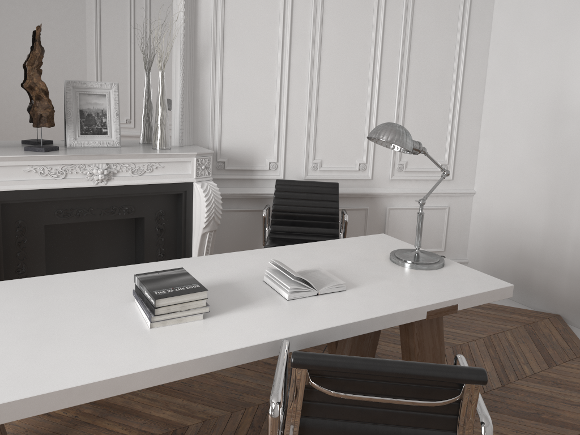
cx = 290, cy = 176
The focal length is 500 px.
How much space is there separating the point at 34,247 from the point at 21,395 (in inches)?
77.5

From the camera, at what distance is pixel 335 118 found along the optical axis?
4018mm

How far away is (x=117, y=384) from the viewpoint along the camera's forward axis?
141cm

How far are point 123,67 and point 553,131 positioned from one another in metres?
3.18

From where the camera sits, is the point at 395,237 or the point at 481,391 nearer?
the point at 481,391

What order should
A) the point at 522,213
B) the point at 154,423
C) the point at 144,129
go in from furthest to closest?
the point at 522,213 → the point at 144,129 → the point at 154,423

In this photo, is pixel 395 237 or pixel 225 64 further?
pixel 395 237

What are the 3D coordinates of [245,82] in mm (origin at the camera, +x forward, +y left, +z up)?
(3792, 337, 711)

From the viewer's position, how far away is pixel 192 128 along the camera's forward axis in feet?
12.3

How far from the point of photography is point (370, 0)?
3.92 m

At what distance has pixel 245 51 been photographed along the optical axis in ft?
12.3

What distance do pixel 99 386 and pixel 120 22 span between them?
260 cm

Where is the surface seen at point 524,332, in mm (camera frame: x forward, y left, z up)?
(3477, -1630, -1083)

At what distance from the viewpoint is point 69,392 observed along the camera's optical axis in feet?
4.41

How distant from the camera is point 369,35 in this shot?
3974mm

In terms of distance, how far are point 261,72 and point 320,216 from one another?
1.18 m

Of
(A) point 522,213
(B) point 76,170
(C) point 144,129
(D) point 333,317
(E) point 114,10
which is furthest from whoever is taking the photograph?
(A) point 522,213

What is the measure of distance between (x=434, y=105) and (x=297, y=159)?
1.27 meters

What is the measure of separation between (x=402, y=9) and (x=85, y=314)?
331 centimetres

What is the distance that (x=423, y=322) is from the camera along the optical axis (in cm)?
213

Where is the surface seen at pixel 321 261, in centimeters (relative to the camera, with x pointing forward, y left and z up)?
(246, -15, -42)

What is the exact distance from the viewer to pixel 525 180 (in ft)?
13.1

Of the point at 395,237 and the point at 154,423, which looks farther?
the point at 395,237
